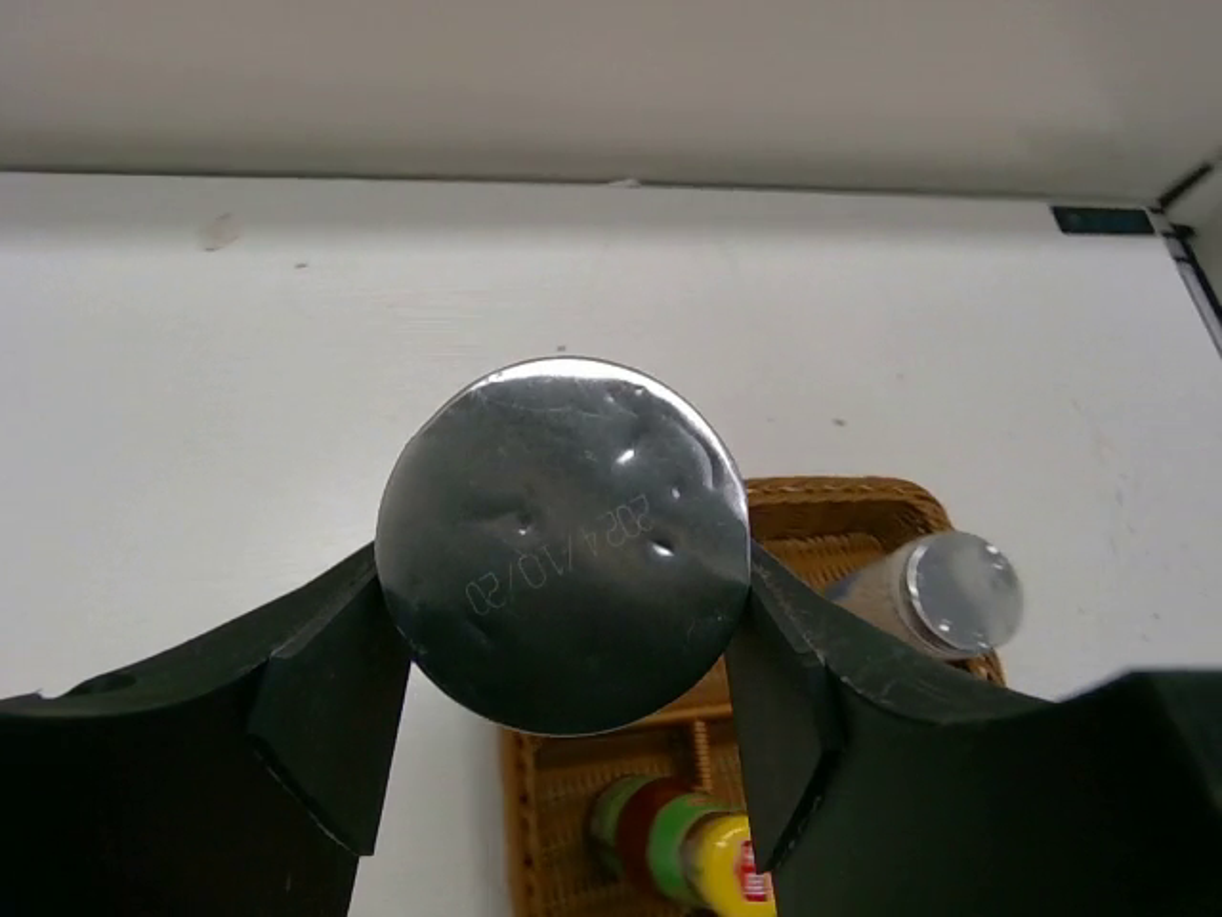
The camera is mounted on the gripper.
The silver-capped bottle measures 5.7 centimeters across.
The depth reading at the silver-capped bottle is 11.3 centimeters.
